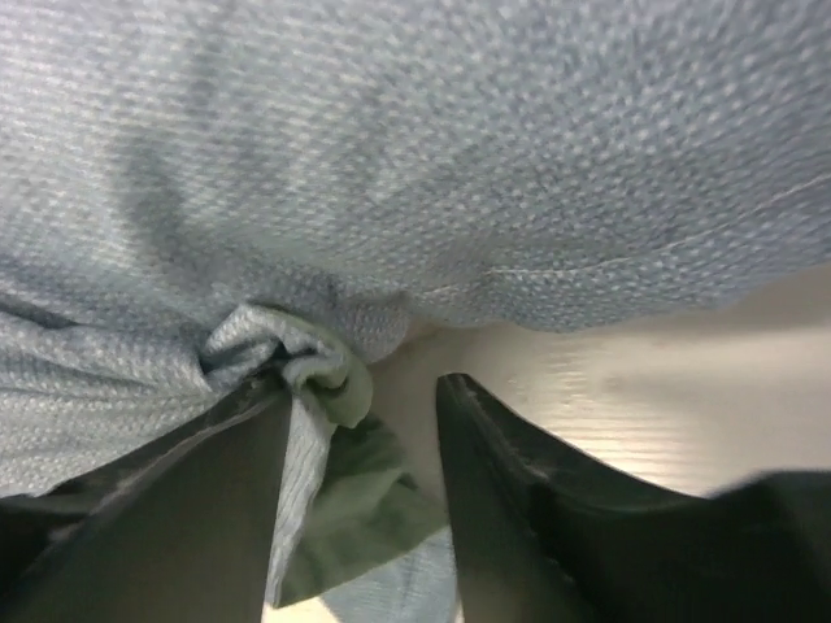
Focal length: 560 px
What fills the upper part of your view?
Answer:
Grey-blue woven fabric
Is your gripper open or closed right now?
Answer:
Partly open
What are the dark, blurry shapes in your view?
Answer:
They are the fingers of your own gripper.
